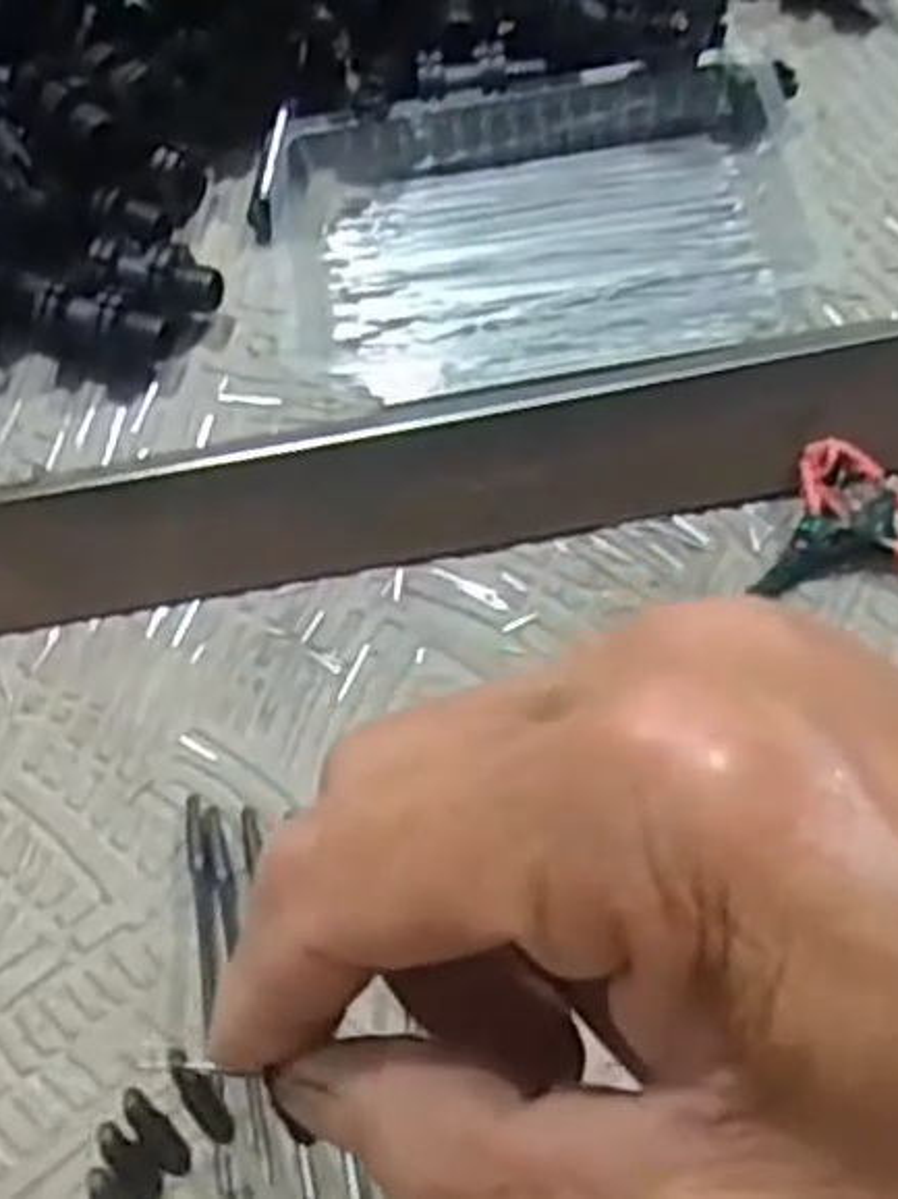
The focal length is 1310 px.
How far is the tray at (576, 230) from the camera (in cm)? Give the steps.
Opposite edges: (289, 280), (796, 191)
Real size ≈ 14.7 cm
Size in the image = sqrt((796 - 289)^2 + (280 - 191)^2) = 515 px
Depth = focal length * real size / size in the image = 1310 * 14.7 / 515 = 37.4 cm
